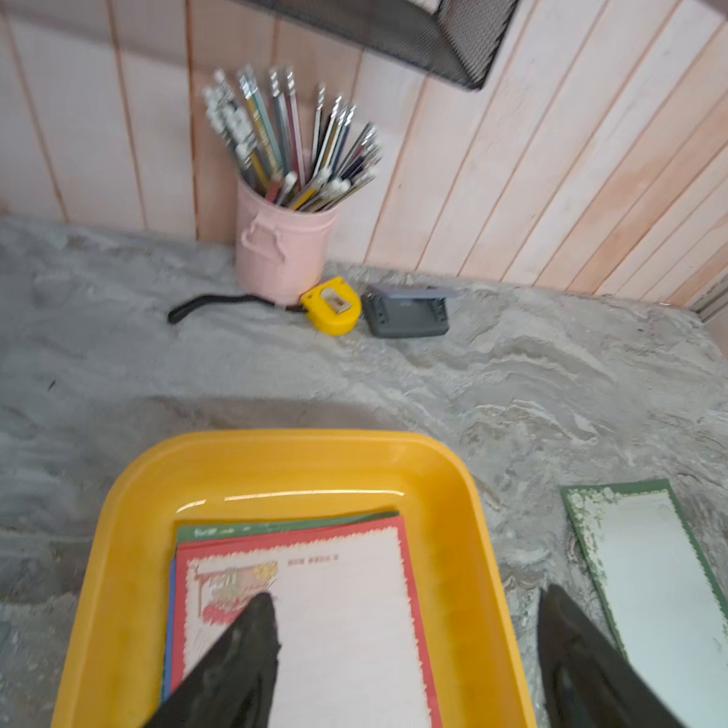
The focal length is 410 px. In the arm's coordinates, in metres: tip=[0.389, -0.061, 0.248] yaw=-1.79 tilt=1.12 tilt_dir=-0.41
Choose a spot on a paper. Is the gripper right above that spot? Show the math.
Paper: pixel (340, 616)
Spot straight below the gripper: (284, 654)
Error right in the picture ≈ 0.036 m
Error up in the picture ≈ 0.022 m
Picture right, in the arm's axes = (cos(yaw), sin(yaw)) = (cos(-1.79), sin(-1.79)) = (-0.217, -0.976)
Picture up, in the arm's axes = (-sin(yaw), cos(yaw)) = (0.976, -0.217)
Move = error right × picture right + error up × picture up = 0.036 × (-0.217, -0.976) + 0.022 × (0.976, -0.217) = (0.014, -0.040) m
Goal = tip + move = (0.389, -0.061) + (0.014, -0.040) = (0.403, -0.101) m
Length of the move = √(0.014² + (-0.040)²) = 0.042 m
Lined up (within 0.02 m)? 0.042 ≥ 0.02, so no
